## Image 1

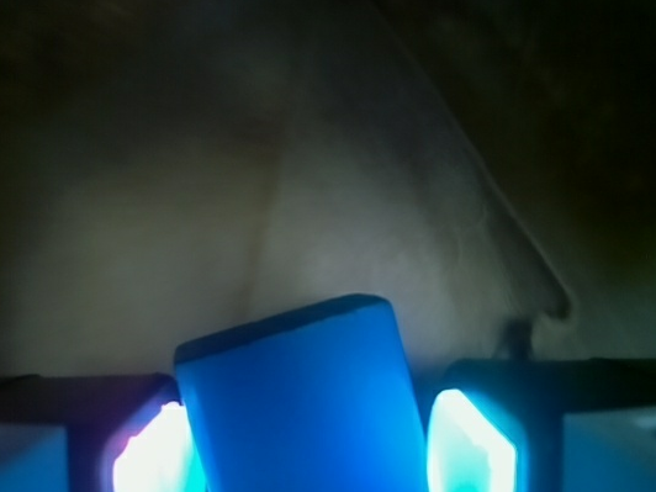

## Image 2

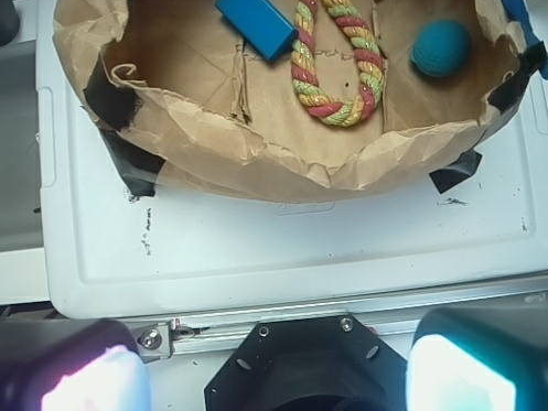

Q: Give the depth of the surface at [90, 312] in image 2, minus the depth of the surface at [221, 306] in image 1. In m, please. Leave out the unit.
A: 0.187
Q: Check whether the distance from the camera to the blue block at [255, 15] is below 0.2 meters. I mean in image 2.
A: No.
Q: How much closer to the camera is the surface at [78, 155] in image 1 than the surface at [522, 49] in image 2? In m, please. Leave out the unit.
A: 0.088
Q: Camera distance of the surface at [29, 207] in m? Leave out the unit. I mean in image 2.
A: 0.363
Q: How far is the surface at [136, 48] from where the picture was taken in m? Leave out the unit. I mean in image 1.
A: 0.085
